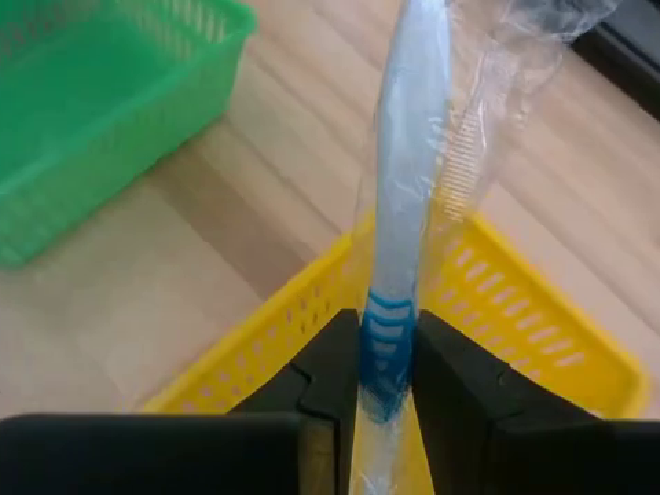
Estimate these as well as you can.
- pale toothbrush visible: Yes
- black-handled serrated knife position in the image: Not visible
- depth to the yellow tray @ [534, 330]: 17 centimeters
